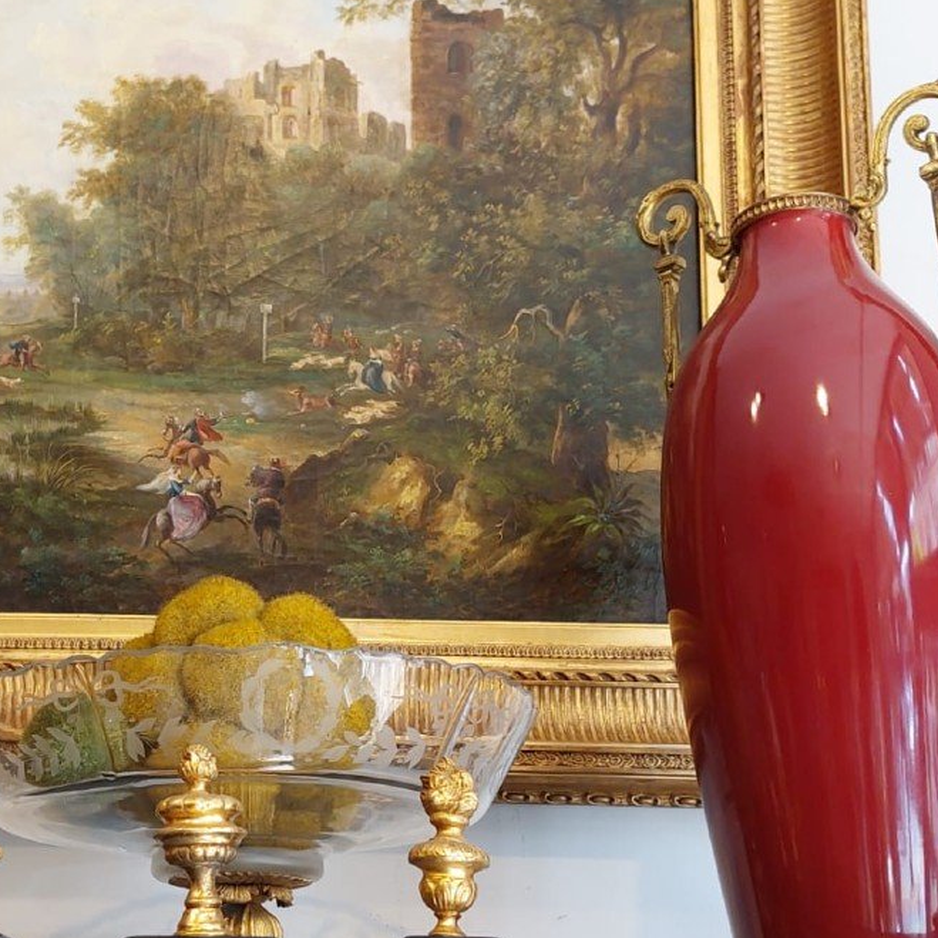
[request] What's the real length of the gilded corner ornament at x=449, y=846, longest dimension?
[reply] 0.3 feet.
[request] camera to the etched glass bowl at x=256, y=733 distance pls
[reply] 5.0 feet.
[request] how far away is the gilded corner ornament at x=449, y=846 from the camera in this shot
[reply] 4.8 feet.
[request] How far into the scene is the yellow moss ball at x=204, y=609, counting from the camera?
[reply] 5.2 feet.
[request] Tell me if the gilded corner ornament at x=449, y=846 is wider than 0.2 feet. Yes or no?
[reply] No.
